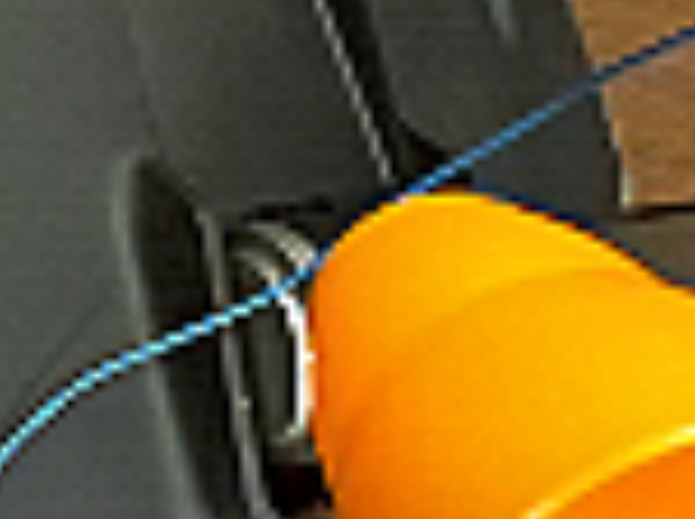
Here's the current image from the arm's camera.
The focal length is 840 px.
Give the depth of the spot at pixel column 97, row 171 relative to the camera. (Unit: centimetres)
44.2 centimetres
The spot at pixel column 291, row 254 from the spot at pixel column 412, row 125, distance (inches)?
8.8 inches
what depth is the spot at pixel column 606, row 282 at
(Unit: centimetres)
15.9 centimetres
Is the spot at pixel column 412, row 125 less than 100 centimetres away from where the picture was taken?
yes
